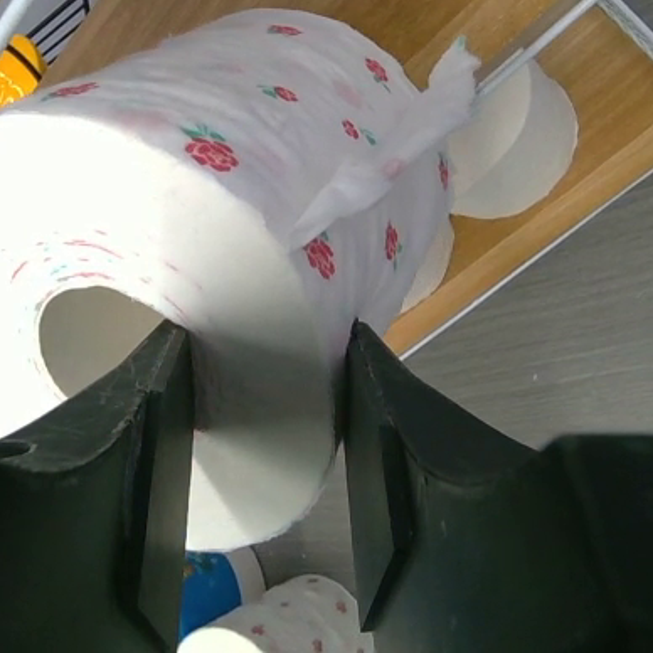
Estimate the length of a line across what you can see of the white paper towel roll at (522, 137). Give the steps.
Physical size ≈ 10.3 cm
Edge pixels: (454, 211), (564, 93)
Apparent size = √((564 - 454)² + (211 - 93)²) = 161 px
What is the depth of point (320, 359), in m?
0.120
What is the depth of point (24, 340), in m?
0.144
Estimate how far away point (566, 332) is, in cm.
43.7
